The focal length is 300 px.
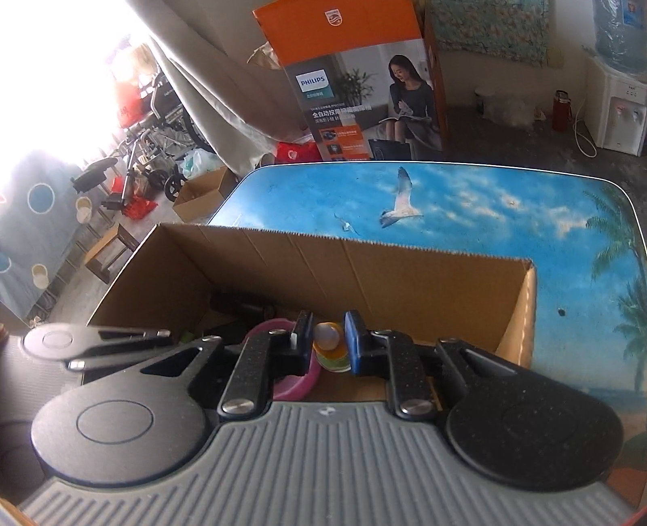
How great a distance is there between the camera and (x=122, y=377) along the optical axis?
0.194 feet

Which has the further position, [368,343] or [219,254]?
[219,254]

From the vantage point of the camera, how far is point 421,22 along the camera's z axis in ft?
2.02

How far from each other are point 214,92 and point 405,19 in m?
0.80

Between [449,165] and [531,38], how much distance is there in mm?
1209

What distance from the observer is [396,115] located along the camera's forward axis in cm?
86.4

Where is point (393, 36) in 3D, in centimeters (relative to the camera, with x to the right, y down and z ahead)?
(17.7, -56.4, 65.4)

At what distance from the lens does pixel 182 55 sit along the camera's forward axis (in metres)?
0.91

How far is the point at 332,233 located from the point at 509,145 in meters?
1.10

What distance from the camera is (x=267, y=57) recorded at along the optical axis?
0.82 m

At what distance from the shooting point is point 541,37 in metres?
0.82

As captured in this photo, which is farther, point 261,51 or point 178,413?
point 261,51

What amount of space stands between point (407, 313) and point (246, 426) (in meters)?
0.17

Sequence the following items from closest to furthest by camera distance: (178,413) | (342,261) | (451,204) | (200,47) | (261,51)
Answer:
(178,413), (342,261), (451,204), (261,51), (200,47)

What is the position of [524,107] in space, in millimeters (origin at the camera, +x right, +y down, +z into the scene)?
(925, -656, 1084)

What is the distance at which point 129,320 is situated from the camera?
0.24 meters

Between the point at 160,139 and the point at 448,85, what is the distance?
1.59m

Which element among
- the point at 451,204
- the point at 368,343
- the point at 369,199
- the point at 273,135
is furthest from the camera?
the point at 273,135

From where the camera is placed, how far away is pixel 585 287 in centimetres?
20.0

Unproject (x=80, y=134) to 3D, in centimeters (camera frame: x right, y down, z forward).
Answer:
(-181.9, -82.8, 156.2)

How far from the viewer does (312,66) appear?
2.634 ft

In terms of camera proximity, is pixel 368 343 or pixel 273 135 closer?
pixel 368 343

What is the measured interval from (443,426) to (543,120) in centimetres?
157.6
